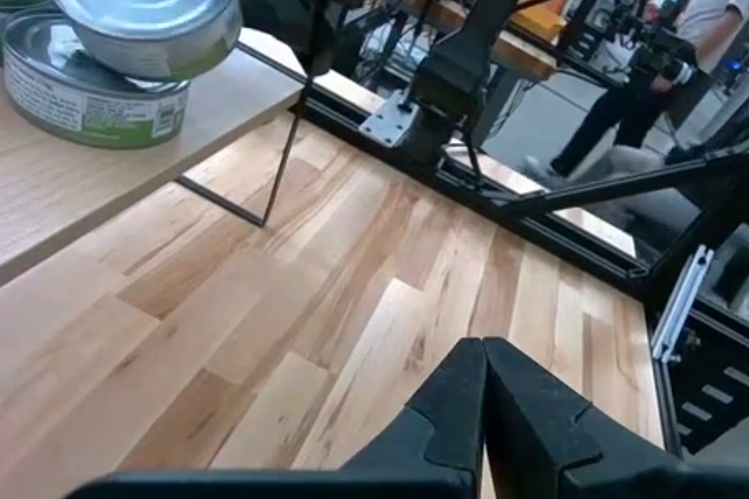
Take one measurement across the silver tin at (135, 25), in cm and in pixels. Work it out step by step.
True size: about 7.5 cm
Edges: (76, 25), (241, 25)
Size in pixels = 241 - 76 = 165 px
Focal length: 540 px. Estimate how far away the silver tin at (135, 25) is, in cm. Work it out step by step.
Distance = focal length * true size / size in pixels = 540 * 7.5 / 165 = 24.5 cm
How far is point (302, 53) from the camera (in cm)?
35.1
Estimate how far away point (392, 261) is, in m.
0.55
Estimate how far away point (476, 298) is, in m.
0.57
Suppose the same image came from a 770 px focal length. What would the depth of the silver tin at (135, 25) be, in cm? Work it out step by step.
Distance = focal length * true size / size in pixels = 770 * 7.5 / 165 = 35.0 cm
